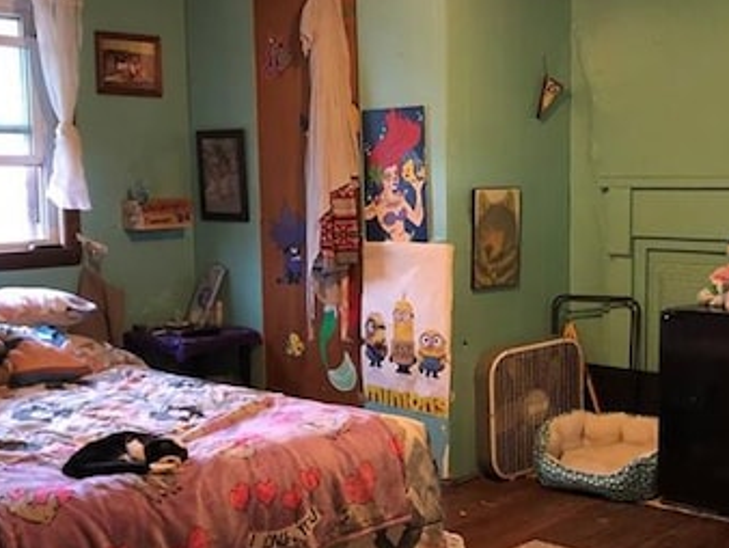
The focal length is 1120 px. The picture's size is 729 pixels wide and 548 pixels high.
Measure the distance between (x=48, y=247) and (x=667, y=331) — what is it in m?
2.72

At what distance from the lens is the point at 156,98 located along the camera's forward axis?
18.0ft

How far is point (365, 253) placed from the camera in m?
4.87

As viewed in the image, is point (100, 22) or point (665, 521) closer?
point (665, 521)

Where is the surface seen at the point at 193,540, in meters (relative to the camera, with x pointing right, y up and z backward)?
(-0.44, -0.68, -2.91)

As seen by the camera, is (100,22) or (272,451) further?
(100,22)

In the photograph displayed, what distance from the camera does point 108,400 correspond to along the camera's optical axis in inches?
156

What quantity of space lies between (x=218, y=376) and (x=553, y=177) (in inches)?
72.3

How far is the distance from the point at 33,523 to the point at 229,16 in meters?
3.19

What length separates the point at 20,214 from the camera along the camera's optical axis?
5.10 m

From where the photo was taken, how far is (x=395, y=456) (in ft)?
11.3

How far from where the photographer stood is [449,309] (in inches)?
180

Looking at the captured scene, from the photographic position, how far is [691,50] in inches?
182

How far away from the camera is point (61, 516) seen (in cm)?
275

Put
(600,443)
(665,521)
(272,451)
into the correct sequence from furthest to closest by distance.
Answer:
1. (600,443)
2. (665,521)
3. (272,451)

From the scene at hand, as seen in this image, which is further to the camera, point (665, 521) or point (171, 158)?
point (171, 158)

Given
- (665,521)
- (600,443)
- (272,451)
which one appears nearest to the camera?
(272,451)

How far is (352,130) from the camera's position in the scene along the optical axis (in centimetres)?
483

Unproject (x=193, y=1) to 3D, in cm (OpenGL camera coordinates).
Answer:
(-81, 129, -552)

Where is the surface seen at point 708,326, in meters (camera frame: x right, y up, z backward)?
(1.26, -0.19, -4.03)

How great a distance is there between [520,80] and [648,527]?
197cm

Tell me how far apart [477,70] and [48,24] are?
1845mm

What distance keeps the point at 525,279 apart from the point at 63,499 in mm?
2587
